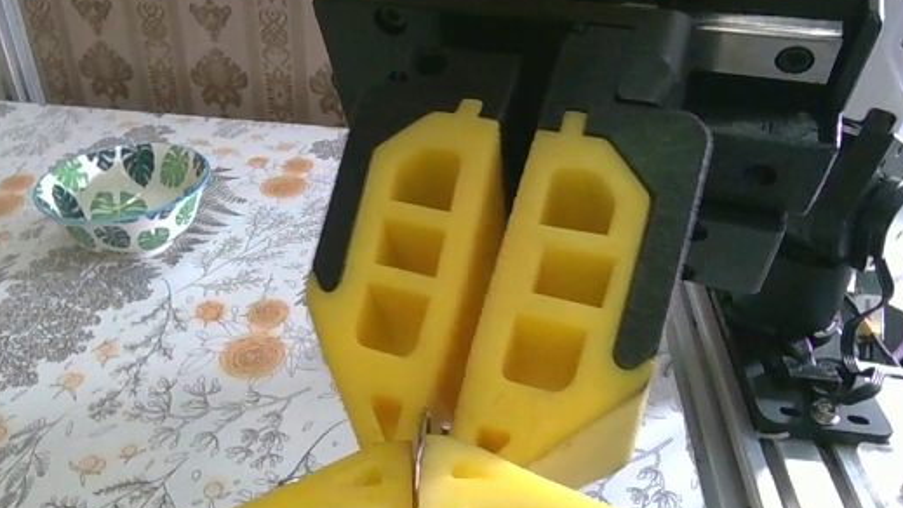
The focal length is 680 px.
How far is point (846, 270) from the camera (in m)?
0.38
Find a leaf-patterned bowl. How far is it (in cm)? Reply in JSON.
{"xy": [126, 199], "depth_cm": 54.0}
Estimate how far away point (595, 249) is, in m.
0.10
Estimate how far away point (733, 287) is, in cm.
14.8
